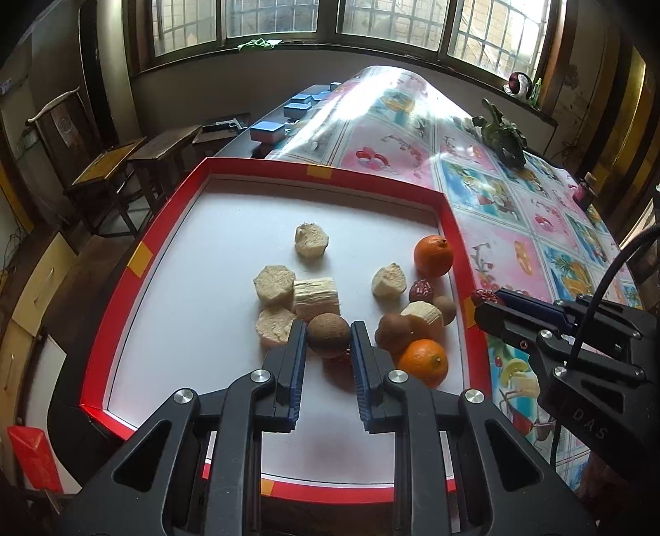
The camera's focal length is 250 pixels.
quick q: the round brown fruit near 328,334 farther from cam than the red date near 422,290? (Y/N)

N

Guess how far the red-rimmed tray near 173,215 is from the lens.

20.1 centimetres

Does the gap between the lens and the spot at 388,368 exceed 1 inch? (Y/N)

Y

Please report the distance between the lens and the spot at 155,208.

118.2 centimetres

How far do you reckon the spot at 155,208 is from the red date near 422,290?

150.0 centimetres

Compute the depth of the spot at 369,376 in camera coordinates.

8.2 centimetres

